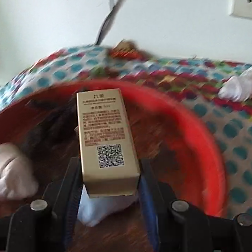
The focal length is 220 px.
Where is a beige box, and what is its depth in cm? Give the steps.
Position in the image: (106, 140)
Edges: (79, 147), (133, 141)
Apparent span = sqrt((133 - 79)**2 + (147 - 141)**2) = 54 px
Real span ~ 3.1 cm
Depth = focal length * real span / apparent span = 220 * 3.1 / 54 = 12.6 cm
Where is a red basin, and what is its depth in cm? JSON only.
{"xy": [198, 144], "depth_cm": 26.9}
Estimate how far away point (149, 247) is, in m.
0.189
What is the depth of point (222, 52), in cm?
45.4
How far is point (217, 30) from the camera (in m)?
0.423
